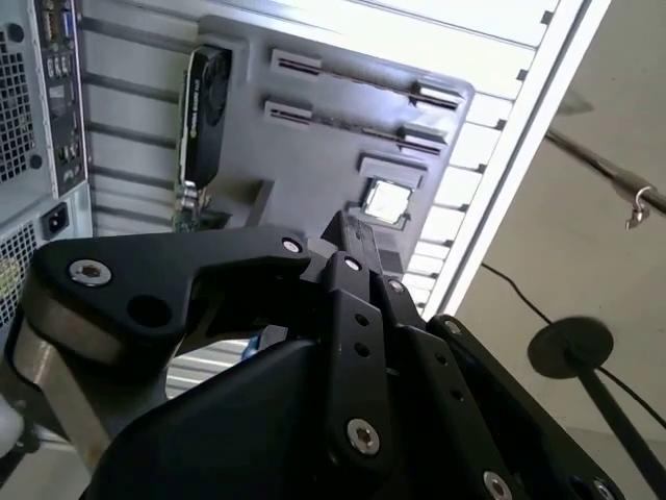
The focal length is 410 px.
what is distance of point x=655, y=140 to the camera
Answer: Roughly 45 inches.
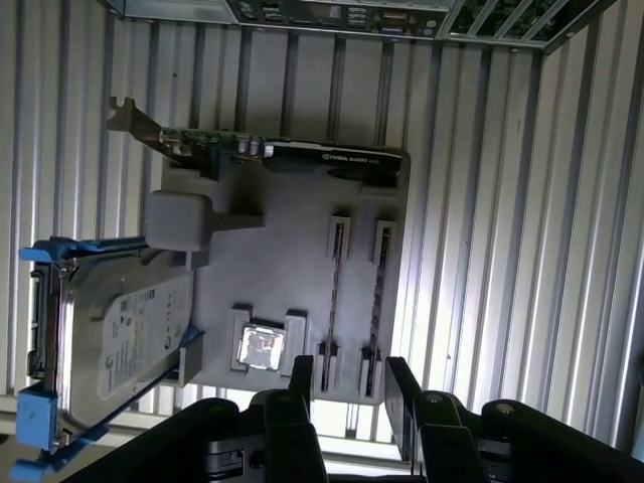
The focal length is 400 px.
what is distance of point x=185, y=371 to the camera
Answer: Roughly 12 inches.
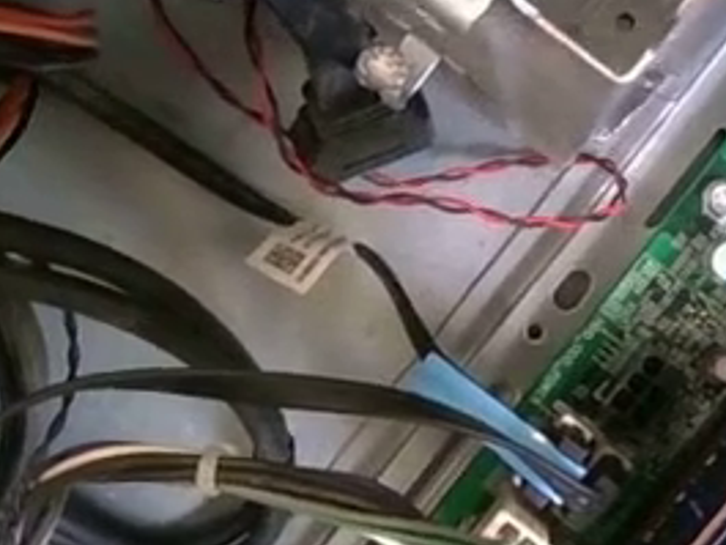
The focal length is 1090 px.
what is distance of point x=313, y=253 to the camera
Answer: Roughly 8 inches.
